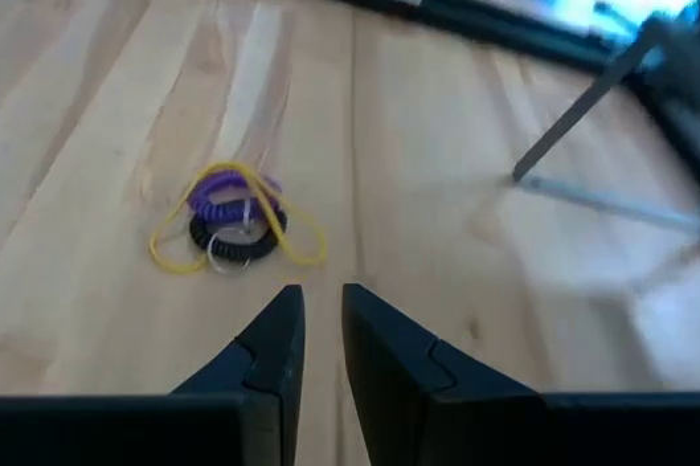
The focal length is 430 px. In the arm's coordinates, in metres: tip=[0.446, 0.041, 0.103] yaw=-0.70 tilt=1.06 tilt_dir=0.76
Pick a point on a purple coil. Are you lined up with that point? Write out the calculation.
Purple coil: at (220, 213)
Where the gripper would land if it went straight down: (265, 433)
Error right in the picture: about -0.032 m
Error up in the picture: about 0.102 m
Picture right, in the arm's axes = (cos(yaw), sin(yaw)) = (cos(-0.70), sin(-0.70)) = (0.765, -0.644)
Picture up, in the arm's axes = (-sin(yaw), cos(yaw)) = (0.644, 0.765)
Move = error right * picture right + error up * picture up = -0.032 * (0.765, -0.644) + 0.102 * (0.644, 0.765) = (0.041, 0.099) m
Target = tip + move = (0.446, 0.041) + (0.041, 0.099) = (0.487, 0.140) m
Length of the move = sqrt(0.041^2 + 0.099^2) = 0.107 m
Lined up (within 0.02 m)? 0.107 >= 0.02, so no
